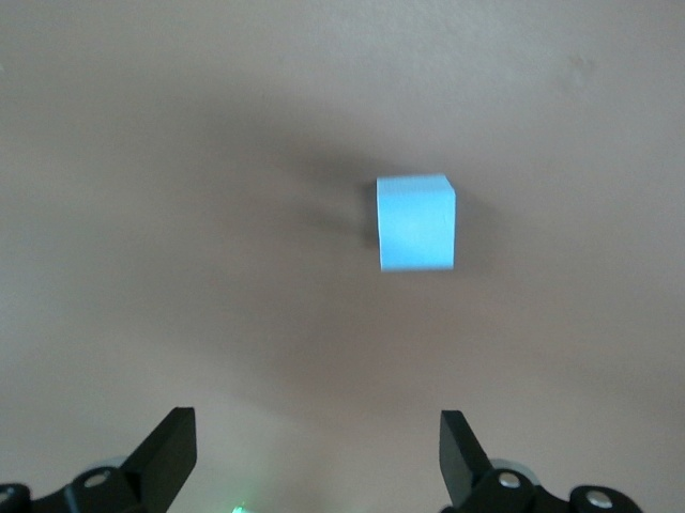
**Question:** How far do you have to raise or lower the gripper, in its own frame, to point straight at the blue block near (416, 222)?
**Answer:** Up by 7.8 cm.

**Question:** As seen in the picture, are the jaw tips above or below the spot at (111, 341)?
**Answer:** Below.

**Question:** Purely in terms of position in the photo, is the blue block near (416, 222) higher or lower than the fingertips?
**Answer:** Higher.

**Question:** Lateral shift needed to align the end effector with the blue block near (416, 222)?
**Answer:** Right by 6.4 cm.

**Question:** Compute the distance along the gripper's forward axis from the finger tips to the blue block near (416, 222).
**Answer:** Roughly 16.0 cm.

